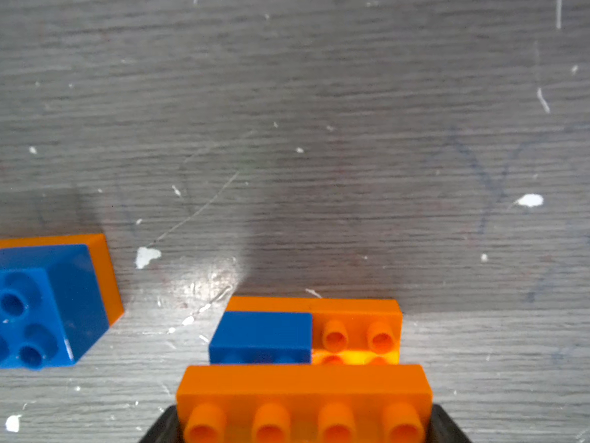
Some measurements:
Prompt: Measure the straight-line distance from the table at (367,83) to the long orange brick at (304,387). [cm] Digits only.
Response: 8.1

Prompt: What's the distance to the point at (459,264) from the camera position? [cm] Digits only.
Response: 11.3

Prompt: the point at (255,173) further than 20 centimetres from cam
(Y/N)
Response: N

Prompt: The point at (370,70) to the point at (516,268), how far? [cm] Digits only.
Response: 8.0

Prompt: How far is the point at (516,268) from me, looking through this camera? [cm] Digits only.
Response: 11.1

